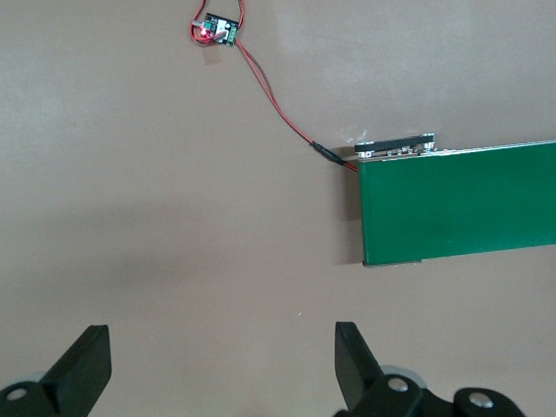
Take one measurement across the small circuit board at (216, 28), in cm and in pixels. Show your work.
Physical span ~ 4.9 cm
Opposite edges: (203, 24), (235, 34)
Apparent span = sqrt((235 - 203)**2 + (34 - 24)**2) = 34 px
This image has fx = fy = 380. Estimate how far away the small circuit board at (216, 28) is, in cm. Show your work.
Distance from the camera = focal length * physical span / apparent span = 380 * 4.9 / 34 = 54.8 cm
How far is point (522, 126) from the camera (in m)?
0.584
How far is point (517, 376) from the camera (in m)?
0.655
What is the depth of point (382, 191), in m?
0.533
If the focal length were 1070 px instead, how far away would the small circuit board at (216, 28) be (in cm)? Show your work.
Distance from the camera = focal length * physical span / apparent span = 1070 * 4.9 / 34 = 154.2 cm
